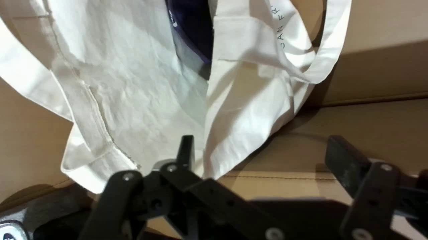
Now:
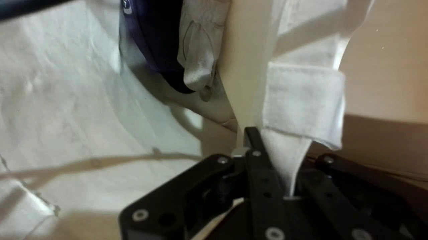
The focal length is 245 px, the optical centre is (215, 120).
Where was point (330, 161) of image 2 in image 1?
on the gripper
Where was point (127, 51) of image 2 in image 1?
[184, 55]
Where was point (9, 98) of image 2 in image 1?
[116, 100]
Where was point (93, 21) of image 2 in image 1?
[154, 40]
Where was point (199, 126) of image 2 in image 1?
hidden
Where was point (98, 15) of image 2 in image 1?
[156, 35]
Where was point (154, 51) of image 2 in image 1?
[201, 48]
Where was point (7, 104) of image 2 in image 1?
[116, 104]
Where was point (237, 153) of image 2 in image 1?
on the gripper
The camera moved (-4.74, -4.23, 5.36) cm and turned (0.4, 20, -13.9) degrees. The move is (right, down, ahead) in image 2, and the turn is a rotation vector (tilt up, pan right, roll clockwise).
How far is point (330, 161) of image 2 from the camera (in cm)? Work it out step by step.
In image 1: it moves with the camera, so can't triangulate
Depth by eye: about 12.0 cm
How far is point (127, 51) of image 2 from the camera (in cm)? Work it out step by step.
In image 1: (184, 55)
Lens distortion: small
Without the rotation = (184, 55) rotated by (-0.4, -20, 13.9) degrees = (109, 33)
Shift in x = 109 - 127 = -18 px
Pixels from centre = 109 - 215 = -106 px
Depth = (focal length * move right - pixels from centre * move ahead) / shift = (245 * (-4.74) - (-106) * 5.36) / (-18) = (-1161.3 - (-568.16)) / (-18) = -593.14 / (-18) = 33.0 cm
